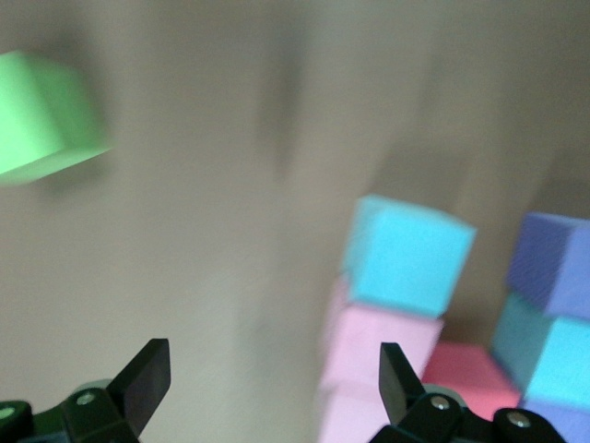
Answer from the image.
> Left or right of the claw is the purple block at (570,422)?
To bring the tool in line with the purple block at (570,422), nudge it right.
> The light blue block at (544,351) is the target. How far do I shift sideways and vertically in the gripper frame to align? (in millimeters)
The in-plane displacement from the gripper axis to the light blue block at (544,351) amounts to 170 mm right and 25 mm down.
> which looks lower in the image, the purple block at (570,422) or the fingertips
In the image, the purple block at (570,422) appears lower than the fingertips.
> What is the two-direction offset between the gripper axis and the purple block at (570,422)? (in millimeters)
The in-plane displacement from the gripper axis to the purple block at (570,422) amounts to 196 mm right and 78 mm down.
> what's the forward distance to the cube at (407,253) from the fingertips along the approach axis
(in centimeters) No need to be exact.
Along where the gripper points, the separation between its tips and the cube at (407,253) is 6 cm.
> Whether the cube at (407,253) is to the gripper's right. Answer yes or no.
yes
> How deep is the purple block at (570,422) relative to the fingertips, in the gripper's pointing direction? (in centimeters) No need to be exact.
Moving straight along its axis, the tool tip reaches the level of the purple block at (570,422) after 7 cm.
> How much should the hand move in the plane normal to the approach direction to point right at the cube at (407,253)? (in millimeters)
The sideways and vertical offset from the gripper's axis to the cube at (407,253) is 77 mm right and 40 mm up.
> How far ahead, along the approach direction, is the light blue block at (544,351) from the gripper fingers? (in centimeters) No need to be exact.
The approach-axis offset between the TCP and the light blue block at (544,351) is 6 cm.
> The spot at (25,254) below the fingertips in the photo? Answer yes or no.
No.
